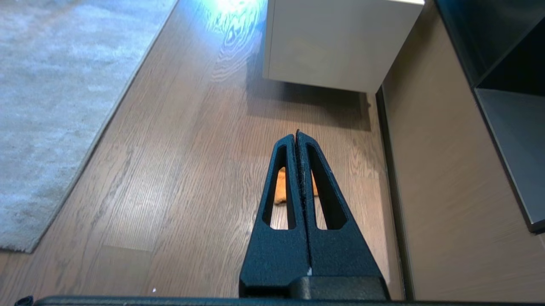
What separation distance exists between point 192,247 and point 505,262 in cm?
63.4

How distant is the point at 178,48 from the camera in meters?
1.12

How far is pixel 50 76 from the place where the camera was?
0.97m

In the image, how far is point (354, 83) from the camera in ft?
2.87

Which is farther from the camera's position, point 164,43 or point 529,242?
point 164,43

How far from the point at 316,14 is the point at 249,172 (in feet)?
1.56

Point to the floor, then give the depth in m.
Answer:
(179, 169), 0.812 m

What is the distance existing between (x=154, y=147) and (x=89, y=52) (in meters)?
0.55

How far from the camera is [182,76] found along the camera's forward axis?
1027mm

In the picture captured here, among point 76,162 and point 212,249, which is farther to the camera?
point 76,162

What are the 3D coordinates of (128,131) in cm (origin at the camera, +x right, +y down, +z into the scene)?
(-45.7, -6.4, 87.6)

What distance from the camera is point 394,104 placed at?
0.85 metres

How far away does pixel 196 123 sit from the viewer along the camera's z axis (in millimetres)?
912

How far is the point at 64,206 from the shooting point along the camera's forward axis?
28.69 inches

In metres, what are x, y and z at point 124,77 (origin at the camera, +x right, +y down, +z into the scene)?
(-0.532, -0.268, 0.994)

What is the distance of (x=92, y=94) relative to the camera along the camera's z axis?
937mm

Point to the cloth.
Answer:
(281, 187)

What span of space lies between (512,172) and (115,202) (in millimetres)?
874

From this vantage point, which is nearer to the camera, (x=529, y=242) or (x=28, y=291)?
(x=529, y=242)
